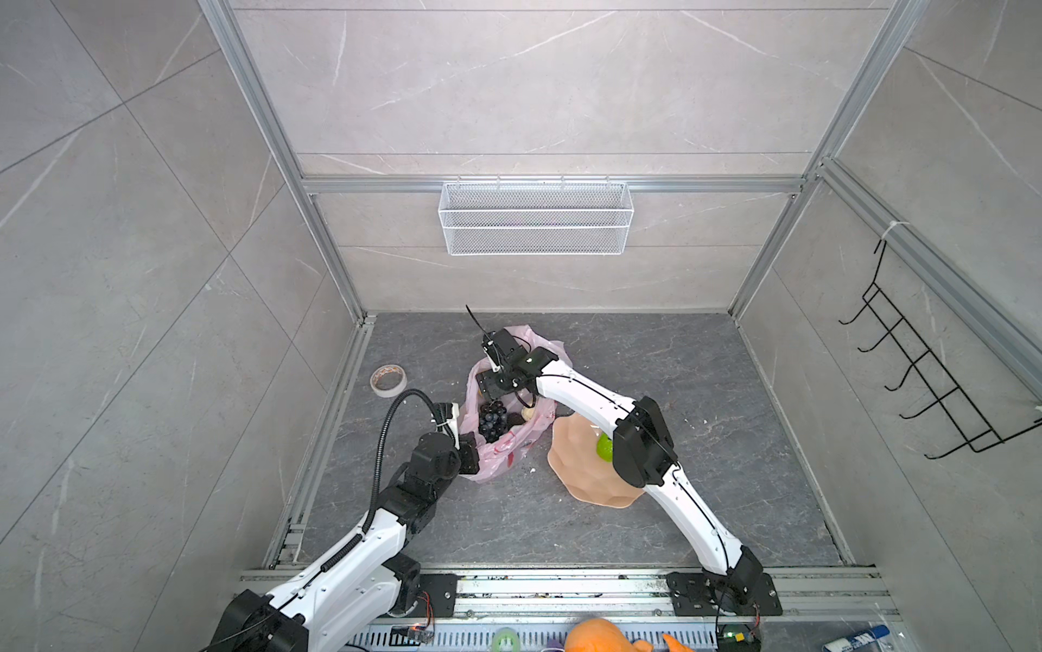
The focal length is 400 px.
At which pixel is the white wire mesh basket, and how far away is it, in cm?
(477, 223), 95.6 cm
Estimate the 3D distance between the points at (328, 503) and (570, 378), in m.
0.61
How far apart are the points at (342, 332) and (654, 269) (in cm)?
93.6
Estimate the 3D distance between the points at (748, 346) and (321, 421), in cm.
125.5
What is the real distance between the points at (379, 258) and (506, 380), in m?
0.57
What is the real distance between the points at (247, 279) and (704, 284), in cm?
116.0
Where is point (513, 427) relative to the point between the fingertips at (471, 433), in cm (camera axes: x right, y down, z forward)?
9.0, -1.6, -1.1
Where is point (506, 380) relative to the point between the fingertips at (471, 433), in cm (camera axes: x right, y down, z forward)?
7.7, -11.9, -3.2
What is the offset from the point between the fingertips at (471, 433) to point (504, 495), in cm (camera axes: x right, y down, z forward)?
7.1, 14.1, 1.8
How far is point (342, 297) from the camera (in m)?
1.17
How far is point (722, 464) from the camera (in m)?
0.93
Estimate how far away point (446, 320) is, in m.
1.21
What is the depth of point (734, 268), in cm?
114.8
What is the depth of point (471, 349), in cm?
114.6
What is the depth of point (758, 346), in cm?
118.6
